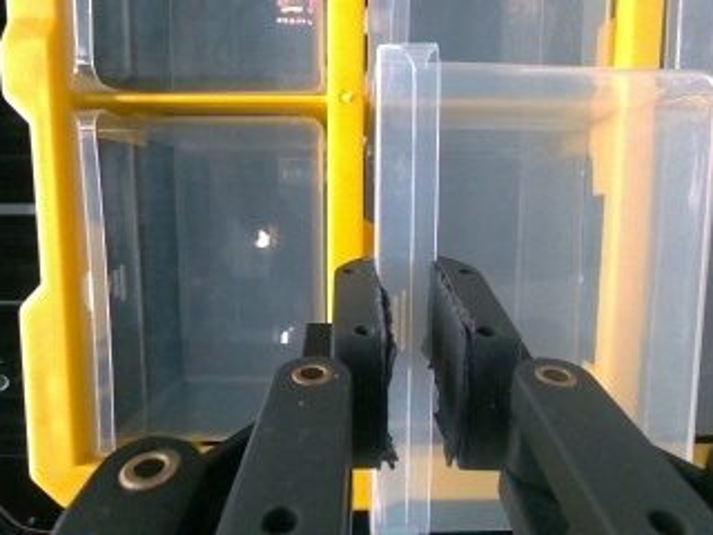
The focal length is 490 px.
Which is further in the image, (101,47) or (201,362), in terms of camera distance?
(201,362)

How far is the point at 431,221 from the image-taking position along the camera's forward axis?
0.304 feet

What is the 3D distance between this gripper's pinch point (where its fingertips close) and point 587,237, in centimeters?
8.6

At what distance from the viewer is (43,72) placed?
150 millimetres

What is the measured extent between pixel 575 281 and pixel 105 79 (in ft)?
0.566

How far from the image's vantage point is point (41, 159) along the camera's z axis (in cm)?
15.3

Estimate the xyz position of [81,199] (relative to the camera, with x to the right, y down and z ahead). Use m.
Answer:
(-0.089, -0.022, 0.157)

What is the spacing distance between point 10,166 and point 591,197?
1.928 m

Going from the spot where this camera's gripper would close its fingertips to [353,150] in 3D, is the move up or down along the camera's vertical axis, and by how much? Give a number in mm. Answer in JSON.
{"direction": "up", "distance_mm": 47}

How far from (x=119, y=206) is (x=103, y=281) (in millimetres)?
26

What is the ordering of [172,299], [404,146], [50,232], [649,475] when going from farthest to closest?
1. [172,299]
2. [50,232]
3. [404,146]
4. [649,475]

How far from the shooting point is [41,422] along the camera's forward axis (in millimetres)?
160

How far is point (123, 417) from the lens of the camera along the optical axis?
0.172m

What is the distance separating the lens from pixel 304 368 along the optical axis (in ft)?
0.236

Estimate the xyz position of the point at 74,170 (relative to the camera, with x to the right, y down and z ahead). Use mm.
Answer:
(-91, -31, 155)

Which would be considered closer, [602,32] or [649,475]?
[649,475]

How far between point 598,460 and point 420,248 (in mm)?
49

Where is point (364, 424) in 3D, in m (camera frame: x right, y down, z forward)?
(0.001, 0.026, 0.079)

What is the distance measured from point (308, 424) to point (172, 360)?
0.153 meters

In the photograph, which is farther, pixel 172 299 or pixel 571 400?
pixel 172 299

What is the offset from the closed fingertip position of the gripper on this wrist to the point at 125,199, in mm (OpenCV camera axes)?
(-91, -31, 56)

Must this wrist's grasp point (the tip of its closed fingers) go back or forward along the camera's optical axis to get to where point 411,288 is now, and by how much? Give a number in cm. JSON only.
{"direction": "back", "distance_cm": 1.8}

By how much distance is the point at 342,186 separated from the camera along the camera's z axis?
0.163 metres

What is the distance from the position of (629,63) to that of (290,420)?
162 mm

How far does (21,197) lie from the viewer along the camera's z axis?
5.310ft

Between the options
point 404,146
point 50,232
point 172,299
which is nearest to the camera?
point 404,146

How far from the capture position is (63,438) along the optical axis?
0.522 ft
